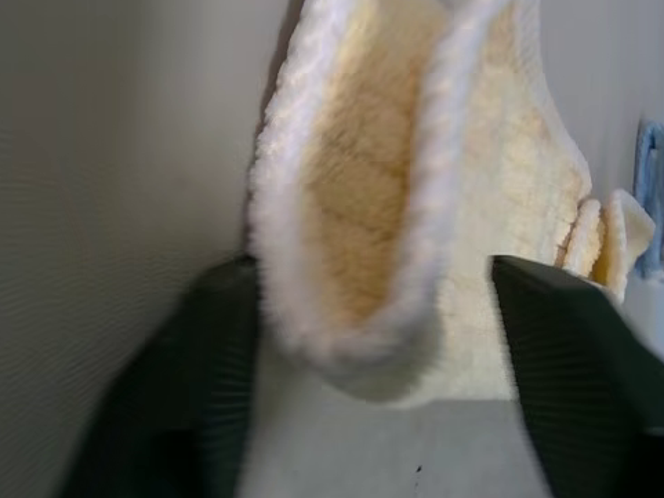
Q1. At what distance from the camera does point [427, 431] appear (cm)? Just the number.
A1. 17

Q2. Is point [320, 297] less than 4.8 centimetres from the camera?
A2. no

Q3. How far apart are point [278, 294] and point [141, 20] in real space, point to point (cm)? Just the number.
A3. 5

